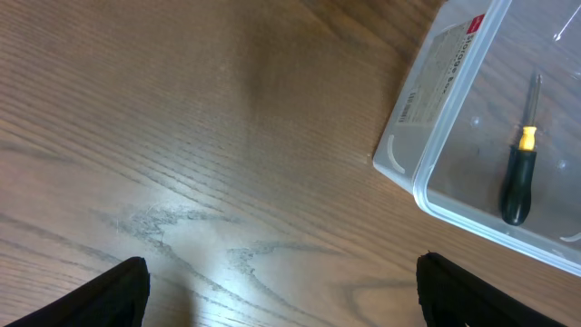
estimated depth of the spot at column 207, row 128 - 25.1 cm
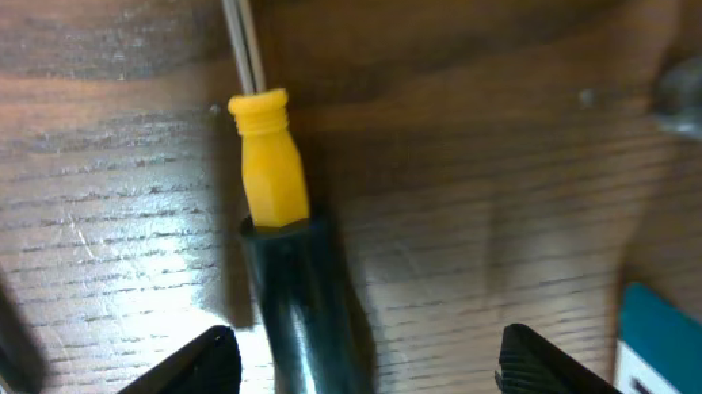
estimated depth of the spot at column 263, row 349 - 10.7 cm
